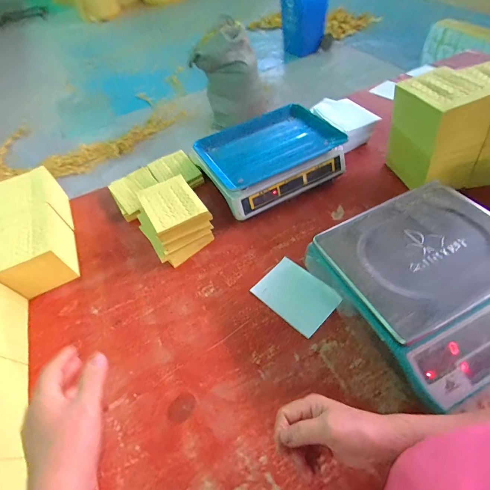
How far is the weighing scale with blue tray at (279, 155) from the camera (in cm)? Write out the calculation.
Edge pixels: (221, 194), (346, 134)
Real size ≈ 36.4 cm
Size in pixels = √((346 − 221)² + (194 − 134)²) = 139 px
Focal length ≈ 300 px
Depth = focal length × real size / size in pixels = 300 × 36.4 / 139 = 78.6 cm
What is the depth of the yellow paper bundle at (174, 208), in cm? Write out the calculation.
Edge pixels: (150, 222), (198, 196)
Real size ≈ 12.3 cm
Size in pixels = √((198 − 150)² + (222 − 196)²) = 55 px
Depth = focal length × real size / size in pixels = 300 × 12.3 / 55 = 67.1 cm
